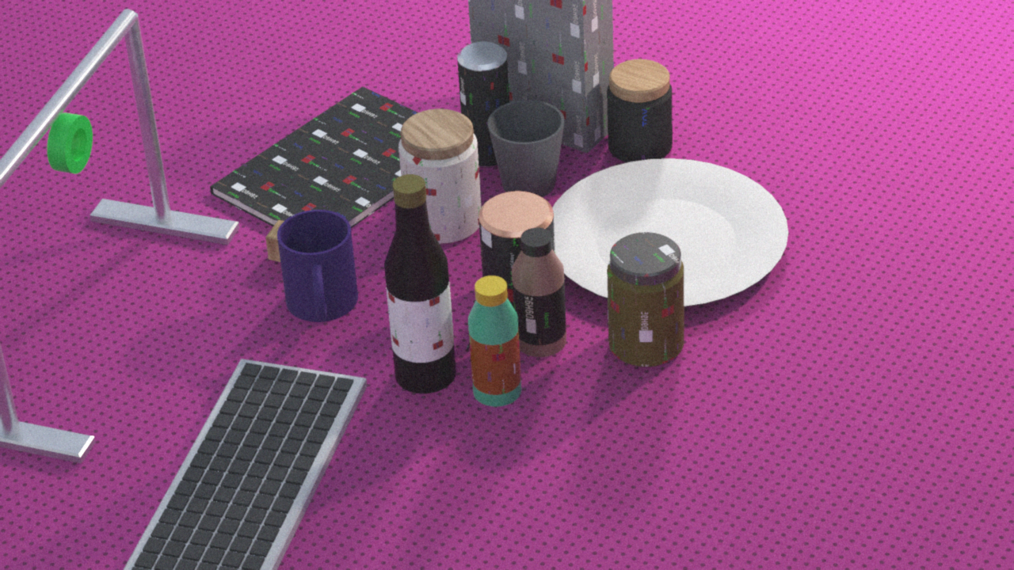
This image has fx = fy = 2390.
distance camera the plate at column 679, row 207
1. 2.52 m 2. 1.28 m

1. 2.52 m

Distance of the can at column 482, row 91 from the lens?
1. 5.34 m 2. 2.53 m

2. 2.53 m

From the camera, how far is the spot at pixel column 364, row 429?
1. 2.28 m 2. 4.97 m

1. 2.28 m

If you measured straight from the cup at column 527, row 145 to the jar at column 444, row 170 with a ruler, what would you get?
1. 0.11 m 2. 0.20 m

1. 0.11 m

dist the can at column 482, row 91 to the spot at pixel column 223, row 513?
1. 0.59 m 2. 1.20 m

1. 0.59 m

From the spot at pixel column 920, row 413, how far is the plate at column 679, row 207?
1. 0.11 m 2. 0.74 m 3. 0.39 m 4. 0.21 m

3. 0.39 m

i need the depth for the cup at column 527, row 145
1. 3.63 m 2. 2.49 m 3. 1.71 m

2. 2.49 m

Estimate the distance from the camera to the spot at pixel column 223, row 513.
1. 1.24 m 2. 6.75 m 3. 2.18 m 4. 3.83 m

3. 2.18 m

